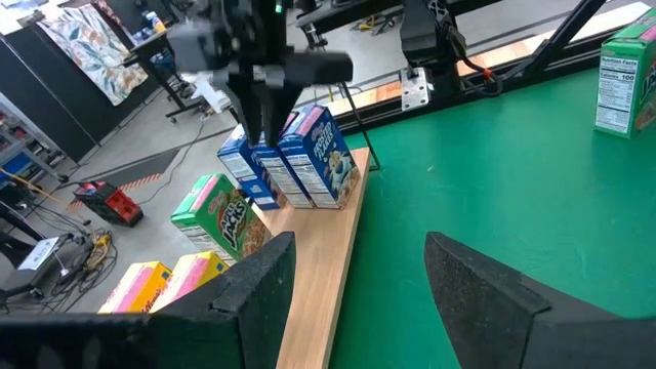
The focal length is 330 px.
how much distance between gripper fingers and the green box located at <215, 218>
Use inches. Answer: About 12.4 inches
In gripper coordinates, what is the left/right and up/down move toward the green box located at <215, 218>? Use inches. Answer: Left by 5.8 inches and down by 4.4 inches
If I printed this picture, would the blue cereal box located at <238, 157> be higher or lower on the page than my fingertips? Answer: Higher
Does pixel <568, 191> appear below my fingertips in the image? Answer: No
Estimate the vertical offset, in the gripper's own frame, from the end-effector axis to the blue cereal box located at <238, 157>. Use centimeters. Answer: Down by 6.0 centimeters
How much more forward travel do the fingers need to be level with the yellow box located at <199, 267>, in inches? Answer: About 5.9 inches
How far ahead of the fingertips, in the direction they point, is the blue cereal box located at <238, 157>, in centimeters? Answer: About 34.3 centimeters
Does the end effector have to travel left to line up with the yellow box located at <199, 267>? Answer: Yes
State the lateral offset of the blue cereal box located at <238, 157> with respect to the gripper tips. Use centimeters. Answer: Left by 13.8 centimeters
